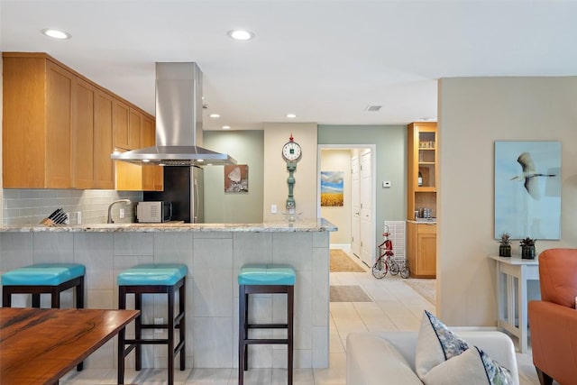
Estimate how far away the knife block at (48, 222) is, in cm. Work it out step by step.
Edge pixels: (40, 224), (56, 224)
True size ≈ 13.1 cm
Apparent size = 56 - 40 = 16 px
Focal length ≈ 360 px
Distance = focal length · true size / apparent size = 360 · 13.1 / 16 = 294.8 cm
